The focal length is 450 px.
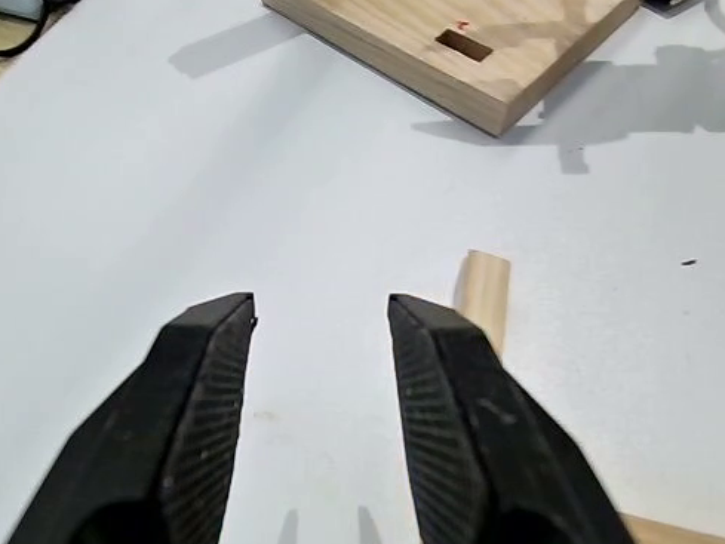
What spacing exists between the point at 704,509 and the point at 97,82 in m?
0.48

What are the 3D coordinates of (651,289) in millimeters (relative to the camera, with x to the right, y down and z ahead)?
(141, 9, 235)

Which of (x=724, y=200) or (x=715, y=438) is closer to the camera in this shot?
(x=715, y=438)

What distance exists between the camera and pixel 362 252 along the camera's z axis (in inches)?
10.36

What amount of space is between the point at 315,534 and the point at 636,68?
32.6 centimetres

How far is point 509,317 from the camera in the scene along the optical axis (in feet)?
0.77

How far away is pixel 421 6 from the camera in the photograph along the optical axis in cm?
31.3

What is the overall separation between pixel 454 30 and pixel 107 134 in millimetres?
261

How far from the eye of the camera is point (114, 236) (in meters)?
0.29

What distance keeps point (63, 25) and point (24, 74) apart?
0.06 m

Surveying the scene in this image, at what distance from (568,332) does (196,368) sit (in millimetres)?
209

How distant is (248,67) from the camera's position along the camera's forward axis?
348 mm

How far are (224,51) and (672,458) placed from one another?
1.274 feet

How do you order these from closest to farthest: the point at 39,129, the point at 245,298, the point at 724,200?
the point at 245,298 → the point at 724,200 → the point at 39,129

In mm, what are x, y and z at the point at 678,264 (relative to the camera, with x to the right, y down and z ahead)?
(156, -3, 240)

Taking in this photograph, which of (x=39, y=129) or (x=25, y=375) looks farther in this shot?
(x=39, y=129)

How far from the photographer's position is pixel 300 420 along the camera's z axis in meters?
0.22

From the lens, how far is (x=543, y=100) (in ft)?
0.97

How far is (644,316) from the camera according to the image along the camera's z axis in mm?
229

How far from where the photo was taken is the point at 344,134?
306 mm

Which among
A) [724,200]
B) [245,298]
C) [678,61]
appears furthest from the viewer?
[678,61]

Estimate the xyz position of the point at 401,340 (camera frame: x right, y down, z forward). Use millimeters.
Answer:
(8, 14, 90)

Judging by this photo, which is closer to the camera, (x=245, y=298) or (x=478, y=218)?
(x=245, y=298)
